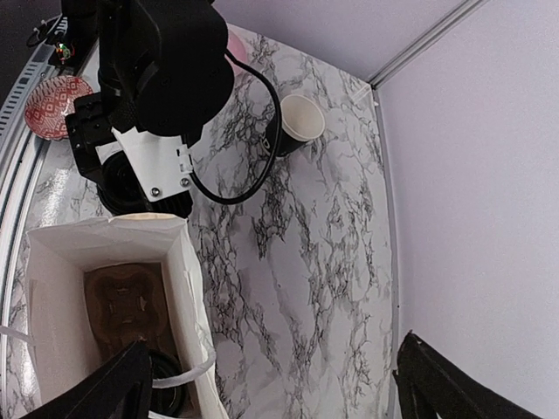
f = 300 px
(1) With a tolerance of 2 cm, is the gripper pointed at the cup? (Y/N)
Solution: N
(2) How far away along the pointing direction is the cup from the gripper fingertips? Use cm.
Solution: around 43.8 cm
